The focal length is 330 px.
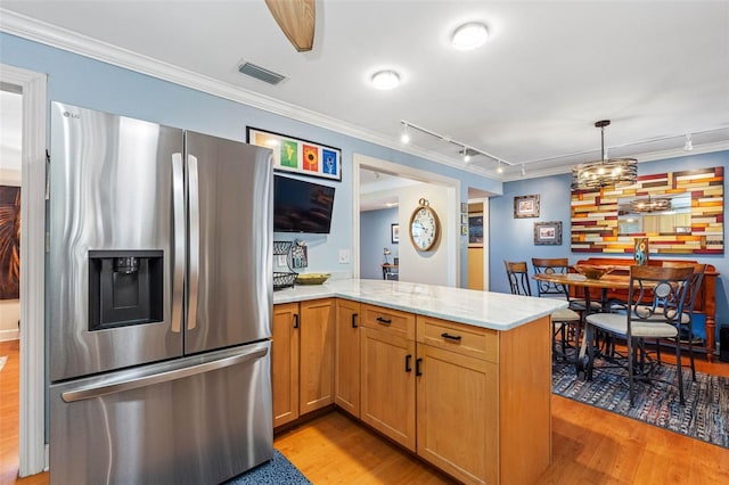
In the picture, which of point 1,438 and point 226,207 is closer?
point 226,207

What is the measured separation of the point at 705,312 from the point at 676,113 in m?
2.28

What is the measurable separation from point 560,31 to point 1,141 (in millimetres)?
5426

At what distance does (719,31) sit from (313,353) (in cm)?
308

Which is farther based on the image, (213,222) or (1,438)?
(1,438)

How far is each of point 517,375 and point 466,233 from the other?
11.2 feet

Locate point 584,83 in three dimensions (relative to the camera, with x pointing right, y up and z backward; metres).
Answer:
(1.64, 1.18, -2.44)

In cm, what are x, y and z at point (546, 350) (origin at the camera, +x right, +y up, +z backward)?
(99, -59, -178)

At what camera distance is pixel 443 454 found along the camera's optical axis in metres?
1.67

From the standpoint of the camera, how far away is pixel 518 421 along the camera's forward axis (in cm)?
156

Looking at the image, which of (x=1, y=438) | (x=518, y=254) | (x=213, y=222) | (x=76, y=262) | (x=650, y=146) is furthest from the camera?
(x=518, y=254)

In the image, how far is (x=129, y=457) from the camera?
1446mm

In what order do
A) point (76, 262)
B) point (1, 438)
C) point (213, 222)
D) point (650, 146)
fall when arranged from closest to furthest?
point (76, 262) < point (213, 222) < point (1, 438) < point (650, 146)

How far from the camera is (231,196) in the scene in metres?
1.74

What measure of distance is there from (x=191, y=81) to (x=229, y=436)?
7.62ft

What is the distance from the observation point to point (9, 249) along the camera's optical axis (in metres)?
4.29

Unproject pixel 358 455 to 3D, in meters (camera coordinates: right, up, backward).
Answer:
(-0.04, -1.29, -1.97)

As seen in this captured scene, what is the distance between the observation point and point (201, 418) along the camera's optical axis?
64.6 inches

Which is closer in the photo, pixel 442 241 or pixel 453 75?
pixel 453 75

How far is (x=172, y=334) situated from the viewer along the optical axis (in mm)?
1550

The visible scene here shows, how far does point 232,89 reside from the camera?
8.23 feet

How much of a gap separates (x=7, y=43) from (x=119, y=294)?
5.09 feet

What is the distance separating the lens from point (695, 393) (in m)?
2.75
